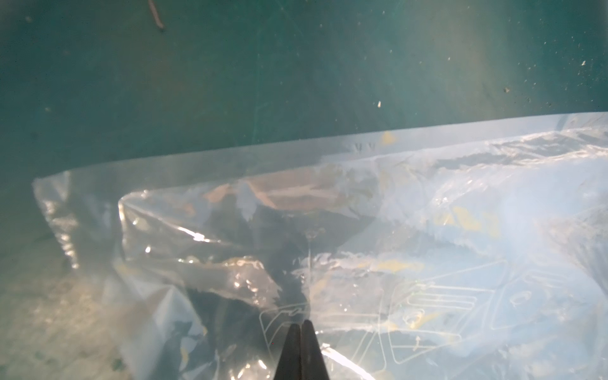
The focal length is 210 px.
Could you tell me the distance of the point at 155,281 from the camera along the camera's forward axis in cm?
7.8

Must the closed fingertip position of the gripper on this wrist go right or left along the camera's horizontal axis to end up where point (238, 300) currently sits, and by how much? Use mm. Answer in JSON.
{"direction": "left", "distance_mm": 25}

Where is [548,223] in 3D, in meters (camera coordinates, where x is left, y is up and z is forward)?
(-0.178, -0.020, 0.152)

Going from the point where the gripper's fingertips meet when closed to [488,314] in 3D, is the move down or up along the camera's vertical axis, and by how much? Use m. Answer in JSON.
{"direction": "down", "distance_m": 0.022}

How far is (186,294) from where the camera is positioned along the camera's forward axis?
0.264 feet

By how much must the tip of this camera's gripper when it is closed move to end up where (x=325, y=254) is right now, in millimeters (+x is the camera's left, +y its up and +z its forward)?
(-11, 24, 2)

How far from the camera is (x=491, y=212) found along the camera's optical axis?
0.13 metres

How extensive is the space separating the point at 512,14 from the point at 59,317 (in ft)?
0.92

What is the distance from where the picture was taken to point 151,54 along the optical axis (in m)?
0.07

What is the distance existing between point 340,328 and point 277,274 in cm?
4.2

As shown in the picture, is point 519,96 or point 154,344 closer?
point 154,344

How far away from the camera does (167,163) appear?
7.6cm

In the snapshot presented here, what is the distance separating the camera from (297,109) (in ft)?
0.30

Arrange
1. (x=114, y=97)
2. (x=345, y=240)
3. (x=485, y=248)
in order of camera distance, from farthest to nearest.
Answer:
(x=485, y=248) → (x=345, y=240) → (x=114, y=97)

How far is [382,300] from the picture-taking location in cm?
10.8

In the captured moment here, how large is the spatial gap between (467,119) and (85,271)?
0.20 metres

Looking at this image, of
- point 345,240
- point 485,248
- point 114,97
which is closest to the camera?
point 114,97

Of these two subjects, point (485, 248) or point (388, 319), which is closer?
point (388, 319)

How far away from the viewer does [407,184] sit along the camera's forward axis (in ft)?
0.37

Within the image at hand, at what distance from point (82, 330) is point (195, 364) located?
0.04m

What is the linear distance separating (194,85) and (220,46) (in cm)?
1.7

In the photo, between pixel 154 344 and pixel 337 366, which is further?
pixel 337 366

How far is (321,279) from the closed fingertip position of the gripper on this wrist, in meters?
0.02

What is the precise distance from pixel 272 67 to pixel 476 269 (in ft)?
0.52

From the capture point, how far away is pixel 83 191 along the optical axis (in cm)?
6.8

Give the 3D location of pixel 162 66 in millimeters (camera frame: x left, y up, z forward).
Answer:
(48, 41, 73)

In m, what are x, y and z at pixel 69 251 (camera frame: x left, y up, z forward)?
(0.075, -0.018, 0.068)
